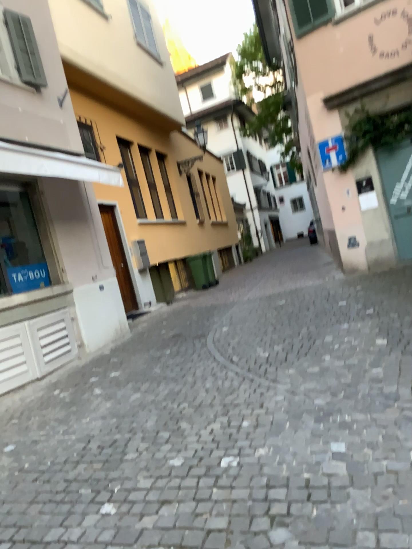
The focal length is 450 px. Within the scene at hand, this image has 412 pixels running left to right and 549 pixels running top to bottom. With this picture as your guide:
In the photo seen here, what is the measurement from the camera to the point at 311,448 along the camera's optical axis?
8.82 feet

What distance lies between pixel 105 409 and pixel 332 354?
2.11 metres

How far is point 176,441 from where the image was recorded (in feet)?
10.2

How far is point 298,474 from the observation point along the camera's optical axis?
2.46 metres

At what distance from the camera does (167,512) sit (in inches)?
89.4

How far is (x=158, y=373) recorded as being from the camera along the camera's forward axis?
461 cm

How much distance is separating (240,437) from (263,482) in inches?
22.7

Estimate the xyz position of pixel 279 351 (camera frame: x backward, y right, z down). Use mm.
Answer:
(-4605, 750, 844)

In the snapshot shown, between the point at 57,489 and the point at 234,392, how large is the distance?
161cm

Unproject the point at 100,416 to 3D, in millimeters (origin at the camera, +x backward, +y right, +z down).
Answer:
(-3826, -876, 1243)

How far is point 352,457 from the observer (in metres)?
2.52

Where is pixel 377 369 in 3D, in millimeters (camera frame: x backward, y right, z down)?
(-3566, 1355, 788)

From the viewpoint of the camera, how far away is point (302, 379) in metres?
3.82

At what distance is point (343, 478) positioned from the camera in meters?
2.35

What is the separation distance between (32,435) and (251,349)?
88.2 inches

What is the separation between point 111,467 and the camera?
293 cm
